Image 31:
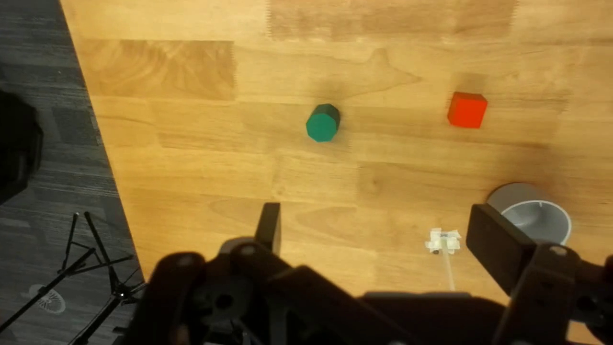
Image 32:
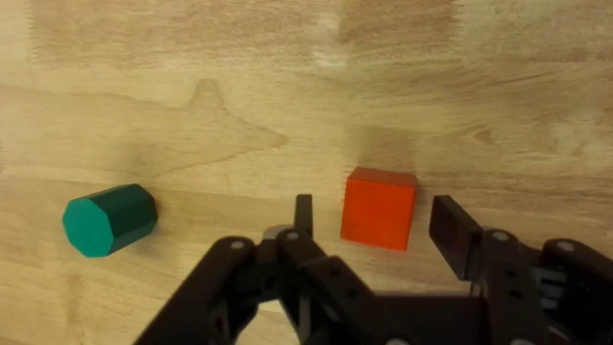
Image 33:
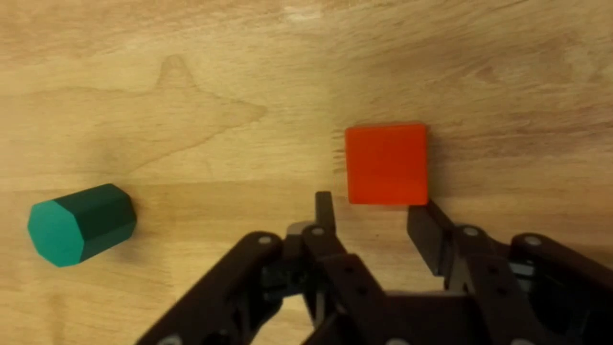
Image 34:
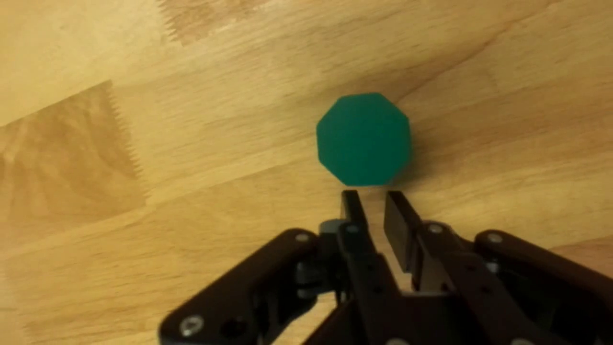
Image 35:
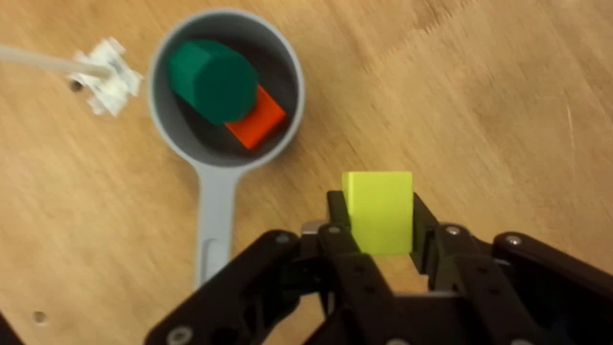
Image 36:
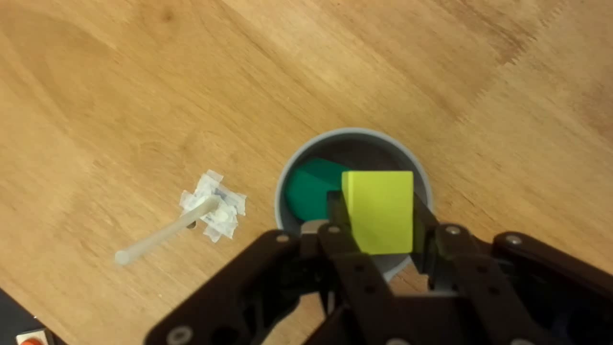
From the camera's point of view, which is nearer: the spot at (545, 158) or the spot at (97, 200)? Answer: the spot at (545, 158)
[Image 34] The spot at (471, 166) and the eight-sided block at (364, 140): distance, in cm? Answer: 6.5 centimetres
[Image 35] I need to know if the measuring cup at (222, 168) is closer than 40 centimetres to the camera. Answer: yes
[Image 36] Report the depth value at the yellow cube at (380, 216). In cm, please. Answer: 15.1 centimetres
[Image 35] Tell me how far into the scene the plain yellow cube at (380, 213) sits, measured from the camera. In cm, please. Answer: 15.1 centimetres
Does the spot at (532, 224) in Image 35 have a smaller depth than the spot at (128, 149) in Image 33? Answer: no
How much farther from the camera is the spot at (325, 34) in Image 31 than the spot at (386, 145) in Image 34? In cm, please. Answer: 27.5 centimetres
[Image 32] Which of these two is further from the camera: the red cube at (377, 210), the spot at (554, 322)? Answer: the red cube at (377, 210)
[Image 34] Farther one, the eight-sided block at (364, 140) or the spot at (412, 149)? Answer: the spot at (412, 149)
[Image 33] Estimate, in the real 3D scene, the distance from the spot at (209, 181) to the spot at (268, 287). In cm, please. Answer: 10.1 centimetres
